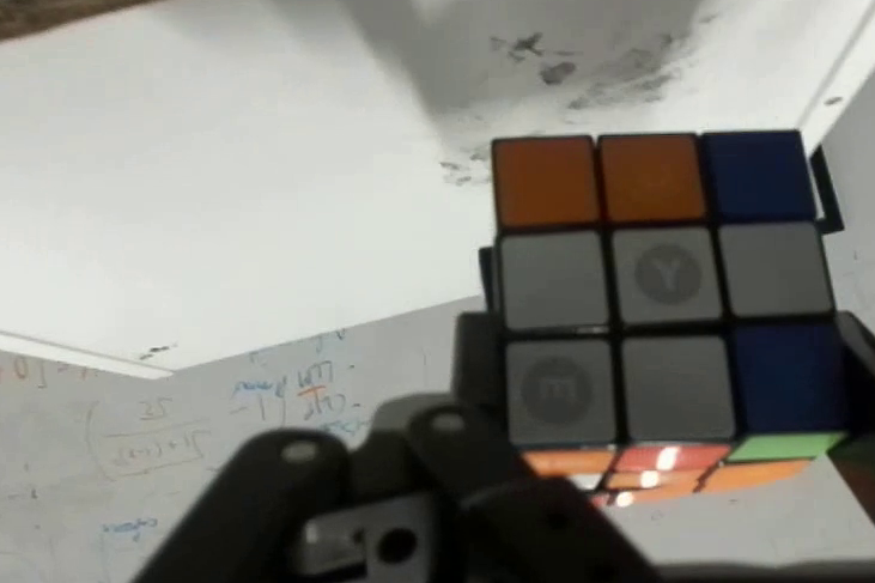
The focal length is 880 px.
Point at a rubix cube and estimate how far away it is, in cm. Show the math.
Pixel: (656, 273)
Edges: (641, 134), (687, 493)
Size in pixels = √((687 - 641)² + (493 - 134)²) = 362 px
True size ≈ 6.8 cm
Depth = focal length × true size / size in pixels = 880 × 6.8 / 362 = 16.5 cm
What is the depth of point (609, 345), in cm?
14.8
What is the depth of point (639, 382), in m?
0.146
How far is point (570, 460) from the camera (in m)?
0.147
